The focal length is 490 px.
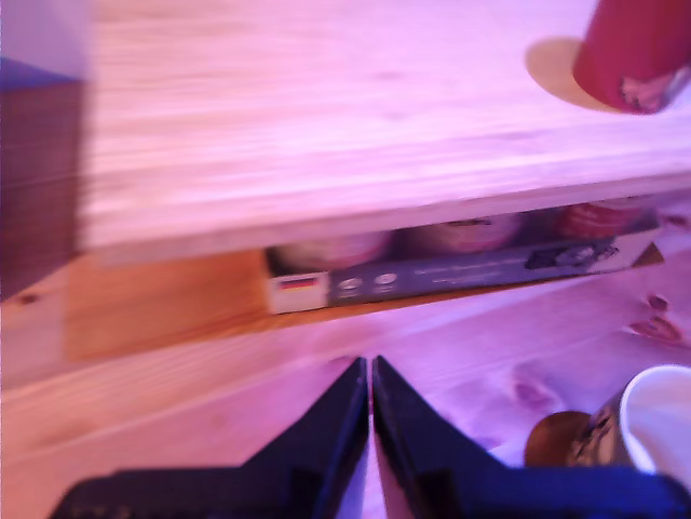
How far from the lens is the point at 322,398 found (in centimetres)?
10.6

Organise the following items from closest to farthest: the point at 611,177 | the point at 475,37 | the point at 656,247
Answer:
1. the point at 611,177
2. the point at 475,37
3. the point at 656,247

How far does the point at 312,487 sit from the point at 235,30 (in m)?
0.34

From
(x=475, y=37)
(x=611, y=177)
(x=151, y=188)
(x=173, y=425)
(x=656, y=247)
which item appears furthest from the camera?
(x=656, y=247)

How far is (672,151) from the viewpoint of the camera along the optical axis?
307 mm

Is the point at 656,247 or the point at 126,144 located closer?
the point at 126,144

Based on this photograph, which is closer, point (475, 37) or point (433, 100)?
point (433, 100)

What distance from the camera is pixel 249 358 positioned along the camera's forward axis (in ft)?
1.15

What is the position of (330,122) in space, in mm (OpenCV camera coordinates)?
(-16, -87, 290)

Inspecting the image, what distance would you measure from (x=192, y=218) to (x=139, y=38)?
161 mm

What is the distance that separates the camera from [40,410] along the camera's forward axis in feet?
1.04

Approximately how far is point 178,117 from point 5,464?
0.23 m

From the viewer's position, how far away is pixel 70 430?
312 mm

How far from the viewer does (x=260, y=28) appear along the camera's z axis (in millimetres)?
339

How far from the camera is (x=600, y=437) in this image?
28.5 cm

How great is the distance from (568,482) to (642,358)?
0.38 m

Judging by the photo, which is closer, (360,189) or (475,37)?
(360,189)

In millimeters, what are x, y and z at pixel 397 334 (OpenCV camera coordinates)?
(31, 50, 373)

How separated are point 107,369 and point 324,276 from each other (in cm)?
16.1

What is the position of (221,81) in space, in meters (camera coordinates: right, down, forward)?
(-0.084, -0.116, 0.302)

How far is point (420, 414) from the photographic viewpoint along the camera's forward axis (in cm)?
9.7

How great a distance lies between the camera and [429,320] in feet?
1.26

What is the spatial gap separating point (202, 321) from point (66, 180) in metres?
0.19
